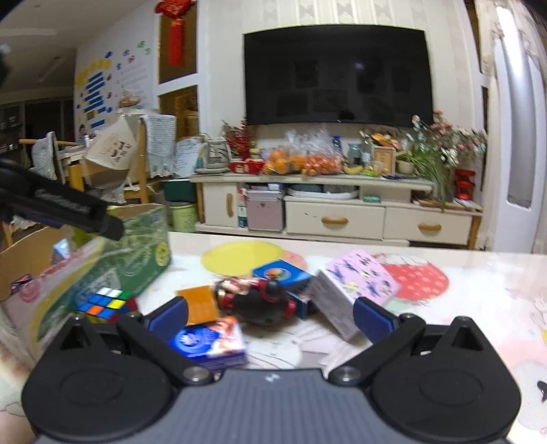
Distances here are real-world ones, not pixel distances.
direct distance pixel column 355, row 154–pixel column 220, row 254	1.267 m.
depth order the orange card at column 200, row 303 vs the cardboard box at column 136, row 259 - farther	The cardboard box.
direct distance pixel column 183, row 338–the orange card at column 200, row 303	0.036 m.
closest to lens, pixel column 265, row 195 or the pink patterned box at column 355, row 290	The pink patterned box at column 355, row 290.
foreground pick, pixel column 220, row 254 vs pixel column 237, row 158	Pixel column 220, row 254.
